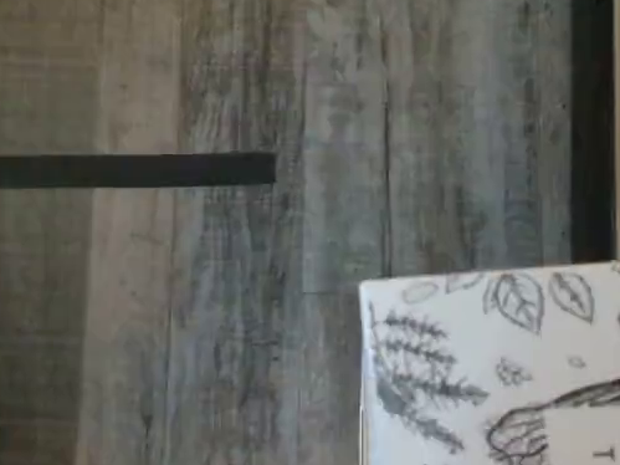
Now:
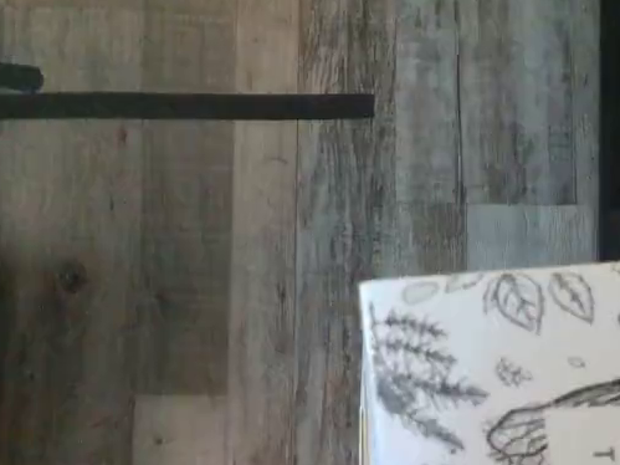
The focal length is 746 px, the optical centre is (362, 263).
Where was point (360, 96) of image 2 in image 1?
[260, 155]
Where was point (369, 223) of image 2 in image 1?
[266, 321]
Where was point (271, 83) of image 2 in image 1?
[143, 141]
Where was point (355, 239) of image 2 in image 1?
[248, 343]
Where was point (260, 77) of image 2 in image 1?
[128, 134]
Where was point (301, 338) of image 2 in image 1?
out of view
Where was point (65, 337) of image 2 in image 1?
out of view
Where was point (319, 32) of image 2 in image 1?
[207, 76]
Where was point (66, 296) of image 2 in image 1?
out of view
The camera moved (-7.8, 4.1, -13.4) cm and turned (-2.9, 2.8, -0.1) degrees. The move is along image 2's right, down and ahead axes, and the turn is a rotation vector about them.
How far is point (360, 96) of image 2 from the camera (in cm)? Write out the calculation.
In image 1: (260, 155)
Lens distortion: small
With the camera's turn undone = (260, 155) rotated by (2.9, -2.8, 0.1) degrees = (222, 115)
Shift in x = 222 − 360 = -138 px
Pixels from centre = 222 − 362 = -140 px
Depth = (focal length × move right − pixels from centre × move ahead) ÷ shift = (746 × (-7.8) − (-140) × (-13.4)) ÷ (-138) = (-5818.8 − 1876) ÷ (-138) = -7694.8 ÷ (-138) = 55.8 cm
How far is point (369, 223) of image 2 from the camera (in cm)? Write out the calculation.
In image 1: (266, 321)
Lens distortion: small
With the camera's turn undone = (266, 321) rotated by (2.9, -2.8, 0.1) degrees = (229, 283)
Shift in x = 229 − 369 = -140 px
Pixels from centre = 229 − 362 = -133 px
Depth = (focal length × move right − pixels from centre × move ahead) ÷ shift = (746 × (-7.8) − (-133) × (-13.4)) ÷ (-140) = (-5818.8 − 1782.2) ÷ (-140) = -7601 ÷ (-140) = 54.3 cm
